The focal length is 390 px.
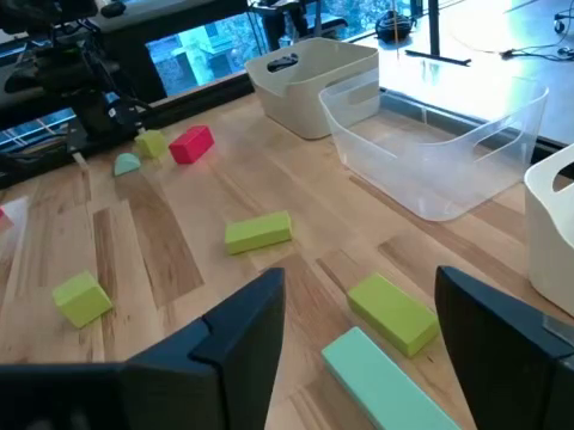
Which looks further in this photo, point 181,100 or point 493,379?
point 181,100

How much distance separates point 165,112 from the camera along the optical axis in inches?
28.91

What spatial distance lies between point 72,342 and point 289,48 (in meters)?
0.523

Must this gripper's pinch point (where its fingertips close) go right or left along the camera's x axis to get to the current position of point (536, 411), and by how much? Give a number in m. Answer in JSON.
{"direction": "right", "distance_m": 0.018}

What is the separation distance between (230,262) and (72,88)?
0.451 m

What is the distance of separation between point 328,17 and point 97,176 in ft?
11.735

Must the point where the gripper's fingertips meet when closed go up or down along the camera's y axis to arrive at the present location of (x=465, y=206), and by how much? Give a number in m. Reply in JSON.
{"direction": "up", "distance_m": 0.027}

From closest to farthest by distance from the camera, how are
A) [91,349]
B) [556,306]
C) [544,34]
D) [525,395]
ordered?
[525,395] → [556,306] → [91,349] → [544,34]

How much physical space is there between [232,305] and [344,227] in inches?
11.22

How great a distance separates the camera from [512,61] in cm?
282.0

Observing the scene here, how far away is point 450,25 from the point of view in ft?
12.969

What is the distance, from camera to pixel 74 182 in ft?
2.016

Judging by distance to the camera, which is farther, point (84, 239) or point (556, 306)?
point (84, 239)

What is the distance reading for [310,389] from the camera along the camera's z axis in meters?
0.240

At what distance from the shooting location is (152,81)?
1.081 m

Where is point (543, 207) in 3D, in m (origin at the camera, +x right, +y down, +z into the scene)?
(0.144, -0.004, 0.202)

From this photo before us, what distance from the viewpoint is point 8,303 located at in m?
0.402

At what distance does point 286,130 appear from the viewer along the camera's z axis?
573mm

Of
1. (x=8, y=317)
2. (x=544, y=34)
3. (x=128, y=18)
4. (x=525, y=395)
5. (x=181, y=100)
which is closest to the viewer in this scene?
(x=525, y=395)

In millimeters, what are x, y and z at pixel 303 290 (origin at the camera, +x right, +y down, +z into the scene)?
(14, 60, 310)

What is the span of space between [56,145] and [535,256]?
0.746 m

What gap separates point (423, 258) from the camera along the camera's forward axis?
30.2 centimetres

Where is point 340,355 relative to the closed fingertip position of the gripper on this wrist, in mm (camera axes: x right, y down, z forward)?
(11, 68, 130)

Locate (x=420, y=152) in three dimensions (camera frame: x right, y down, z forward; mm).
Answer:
(100, -47, 281)

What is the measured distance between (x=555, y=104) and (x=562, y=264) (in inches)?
98.95

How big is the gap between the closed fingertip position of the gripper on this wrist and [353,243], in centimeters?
23.5
